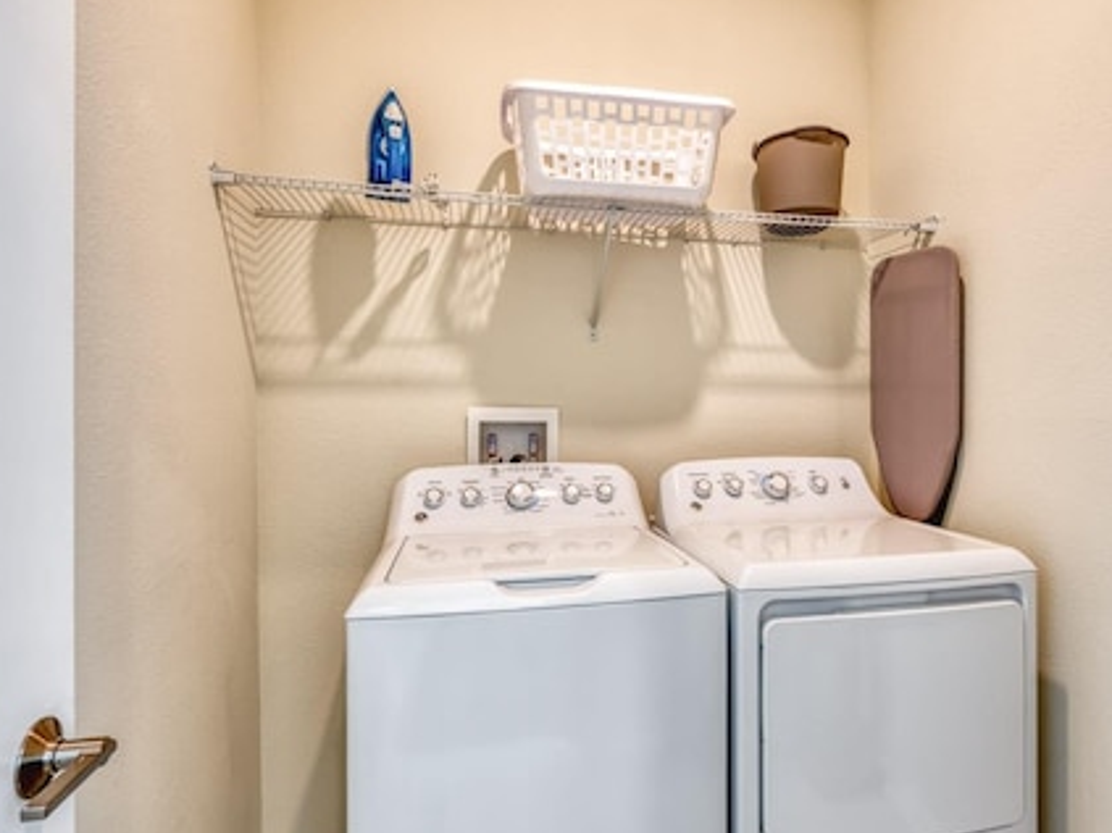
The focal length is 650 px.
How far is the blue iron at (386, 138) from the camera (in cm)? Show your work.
Opposite edges: (389, 89), (389, 187)
Actual size parallel to the image plane ≈ 24.7 cm
Size in the image = 187 - 89 = 98 px
Distance = focal length · actual size / size in the image = 650 · 24.7 / 98 = 163.8 cm
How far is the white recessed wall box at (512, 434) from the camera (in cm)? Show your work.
Opposite edges: (466, 434), (558, 434)
Actual size parallel to the image plane ≈ 26.3 cm
Size in the image = 558 - 466 = 92 px
Distance = focal length · actual size / size in the image = 650 · 26.3 / 92 = 185.8 cm
